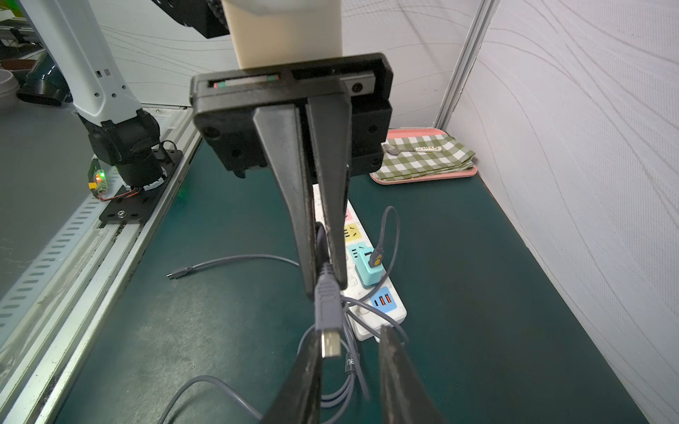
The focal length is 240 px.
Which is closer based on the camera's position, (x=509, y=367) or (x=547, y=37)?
(x=509, y=367)

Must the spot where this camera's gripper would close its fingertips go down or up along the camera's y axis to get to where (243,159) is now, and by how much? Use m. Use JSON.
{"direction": "up", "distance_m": 0.076}

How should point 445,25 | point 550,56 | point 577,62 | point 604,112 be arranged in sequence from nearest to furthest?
1. point 604,112
2. point 577,62
3. point 550,56
4. point 445,25

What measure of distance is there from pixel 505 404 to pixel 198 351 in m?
0.42

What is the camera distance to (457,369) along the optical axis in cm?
34.5

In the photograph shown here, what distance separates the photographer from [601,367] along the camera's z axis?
380 mm

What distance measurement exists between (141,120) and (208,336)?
1.136 ft

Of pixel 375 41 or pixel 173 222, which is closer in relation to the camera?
pixel 173 222

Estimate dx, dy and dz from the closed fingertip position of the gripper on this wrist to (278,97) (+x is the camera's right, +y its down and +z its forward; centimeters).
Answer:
(-3.4, -10.0, 1.9)

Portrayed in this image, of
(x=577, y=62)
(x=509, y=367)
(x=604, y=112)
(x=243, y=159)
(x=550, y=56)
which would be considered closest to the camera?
(x=243, y=159)

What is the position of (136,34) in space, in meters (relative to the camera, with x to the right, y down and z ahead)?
(-0.500, -0.379, 0.560)

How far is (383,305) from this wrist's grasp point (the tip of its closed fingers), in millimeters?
284

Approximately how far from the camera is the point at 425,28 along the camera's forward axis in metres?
0.65

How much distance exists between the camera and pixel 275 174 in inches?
4.18

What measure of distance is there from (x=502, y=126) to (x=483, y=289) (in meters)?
0.41

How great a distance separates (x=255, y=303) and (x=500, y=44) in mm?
808

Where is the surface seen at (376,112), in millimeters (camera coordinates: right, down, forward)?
(16, -50, 135)

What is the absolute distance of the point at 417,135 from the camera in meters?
0.75

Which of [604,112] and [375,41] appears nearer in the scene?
[604,112]

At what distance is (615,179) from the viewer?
15.85 inches

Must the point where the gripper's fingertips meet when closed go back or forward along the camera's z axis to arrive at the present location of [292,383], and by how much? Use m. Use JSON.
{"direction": "back", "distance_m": 0.029}

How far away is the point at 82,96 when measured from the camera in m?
0.34

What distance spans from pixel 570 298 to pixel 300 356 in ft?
1.96

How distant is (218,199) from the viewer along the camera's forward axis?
49.0 cm

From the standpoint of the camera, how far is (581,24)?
434mm

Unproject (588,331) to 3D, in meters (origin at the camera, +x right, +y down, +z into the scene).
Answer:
(0.431, 0.210, 0.427)

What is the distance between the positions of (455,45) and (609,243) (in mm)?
586
